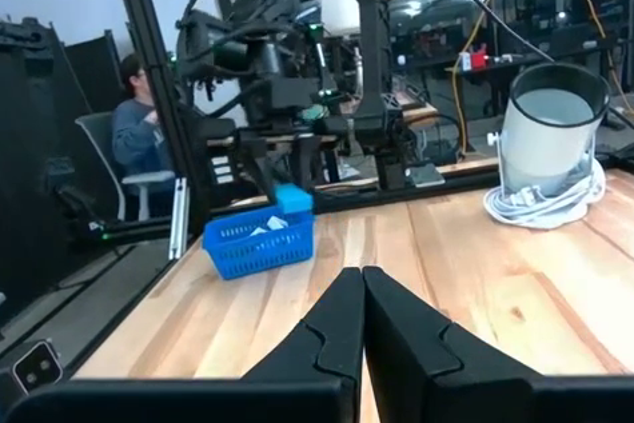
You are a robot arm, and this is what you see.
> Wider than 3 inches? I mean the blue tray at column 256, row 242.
yep
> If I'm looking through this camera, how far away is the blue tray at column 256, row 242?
0.581 metres, roughly.
